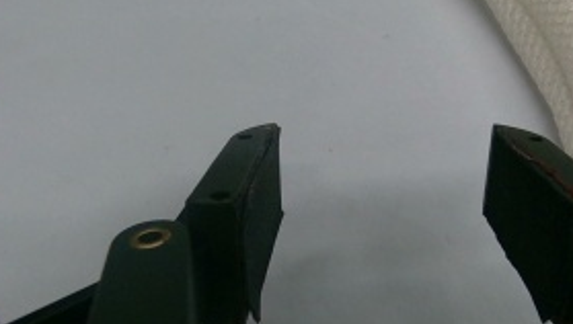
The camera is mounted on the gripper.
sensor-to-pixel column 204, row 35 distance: 17.5 cm
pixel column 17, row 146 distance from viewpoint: 14.4 cm
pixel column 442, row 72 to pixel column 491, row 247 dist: 7.2 cm
